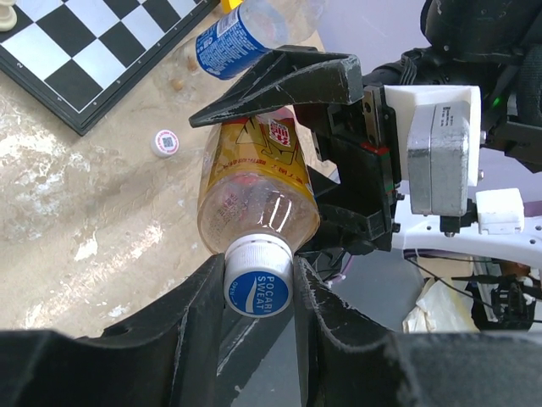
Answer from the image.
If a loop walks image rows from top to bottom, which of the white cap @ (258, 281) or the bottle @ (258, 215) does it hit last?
The white cap.
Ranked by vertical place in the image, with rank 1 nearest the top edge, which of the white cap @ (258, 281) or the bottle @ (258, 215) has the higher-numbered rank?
The white cap.
